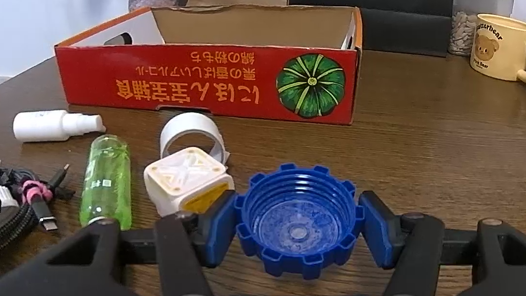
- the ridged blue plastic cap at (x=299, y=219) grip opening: 4 cm
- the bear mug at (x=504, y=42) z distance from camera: 43 cm
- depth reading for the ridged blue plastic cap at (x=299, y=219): 14 cm
